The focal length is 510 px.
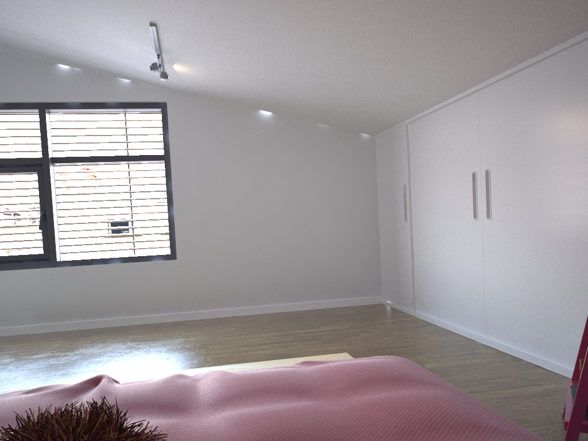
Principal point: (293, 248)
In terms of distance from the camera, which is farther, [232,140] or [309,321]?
[232,140]

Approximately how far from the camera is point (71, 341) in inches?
168

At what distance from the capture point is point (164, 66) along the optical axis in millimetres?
4200

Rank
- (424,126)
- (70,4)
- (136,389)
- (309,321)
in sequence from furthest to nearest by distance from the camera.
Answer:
(309,321)
(424,126)
(70,4)
(136,389)

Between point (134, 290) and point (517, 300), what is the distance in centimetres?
339

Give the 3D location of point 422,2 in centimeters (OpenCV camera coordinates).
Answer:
(63, -119, 247)

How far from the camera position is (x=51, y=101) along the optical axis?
468 cm

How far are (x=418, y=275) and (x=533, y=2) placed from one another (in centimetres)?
261

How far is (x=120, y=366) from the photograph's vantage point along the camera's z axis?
11.3 feet

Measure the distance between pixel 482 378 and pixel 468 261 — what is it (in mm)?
1124

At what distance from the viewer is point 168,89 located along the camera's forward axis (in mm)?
4877

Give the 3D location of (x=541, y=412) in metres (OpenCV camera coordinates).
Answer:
(1.11, 0.74, 2.28)

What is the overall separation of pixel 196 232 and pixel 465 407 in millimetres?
4051

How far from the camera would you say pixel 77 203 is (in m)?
4.92

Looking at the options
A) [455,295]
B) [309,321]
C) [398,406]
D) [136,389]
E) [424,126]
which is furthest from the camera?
[309,321]

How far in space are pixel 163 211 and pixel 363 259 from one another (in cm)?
210

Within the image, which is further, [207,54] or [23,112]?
[23,112]

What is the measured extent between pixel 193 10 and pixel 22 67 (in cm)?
248

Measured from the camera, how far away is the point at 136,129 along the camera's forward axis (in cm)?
500

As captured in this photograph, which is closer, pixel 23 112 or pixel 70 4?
pixel 70 4

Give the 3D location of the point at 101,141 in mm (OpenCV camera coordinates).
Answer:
(-1871, -1039, 4939)

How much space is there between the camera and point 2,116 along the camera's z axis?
4755 millimetres

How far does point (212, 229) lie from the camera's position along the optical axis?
197 inches
